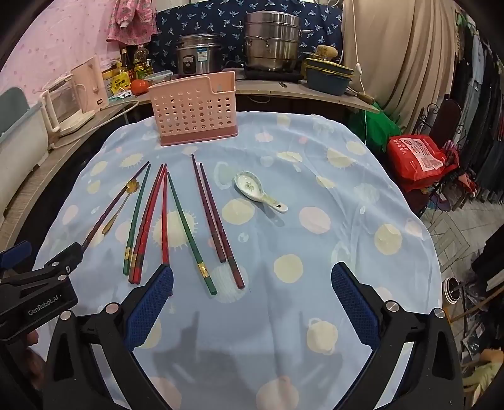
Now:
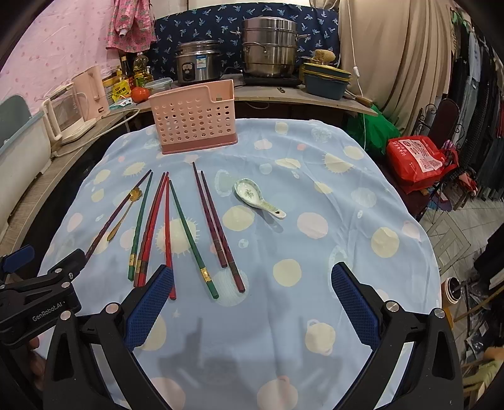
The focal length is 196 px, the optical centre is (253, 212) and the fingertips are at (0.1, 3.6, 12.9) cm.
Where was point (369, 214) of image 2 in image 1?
[372, 210]
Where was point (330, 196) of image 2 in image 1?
[333, 191]
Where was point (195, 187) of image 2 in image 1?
[194, 179]
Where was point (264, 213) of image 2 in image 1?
[265, 206]
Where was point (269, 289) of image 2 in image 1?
[269, 285]
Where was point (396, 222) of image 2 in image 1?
[399, 219]
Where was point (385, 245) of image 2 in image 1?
[388, 242]
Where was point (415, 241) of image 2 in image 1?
[418, 239]
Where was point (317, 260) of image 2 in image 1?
[319, 255]
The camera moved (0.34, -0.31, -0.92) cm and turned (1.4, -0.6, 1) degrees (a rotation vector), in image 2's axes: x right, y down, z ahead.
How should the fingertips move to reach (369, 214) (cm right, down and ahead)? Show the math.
Same point in image 1: (372, 210)
Lens distortion: too large to triangulate
Estimated depth ≈ 26.9 cm
Right of the camera ≈ 18.3 cm
Down from the camera ≈ 0.3 cm
Offset = (right, down, depth) - fingertips = (18.3, 0.3, 26.9) - (0.1, 3.6, 12.9) = (18.2, -3.3, 14.0) cm
Would closing now pinch that exact spot? no
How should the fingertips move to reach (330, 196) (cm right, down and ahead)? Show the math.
Same point in image 1: (333, 191)
Lens distortion: small
Corrected for the turn = (333, 191) rotated by (-1.4, 0.6, -1) degrees = (335, 194)
Shift in x = 335 - 330 = 5 px, too small to triangulate
Estimated depth ≈ 29.5 cm
Right of the camera ≈ 12.3 cm
Down from the camera ≈ -2.5 cm
Offset = (right, down, depth) - fingertips = (12.3, -2.5, 29.5) - (0.1, 3.6, 12.9) = (12.2, -6.1, 16.6) cm
Would closing now pinch that exact spot? no
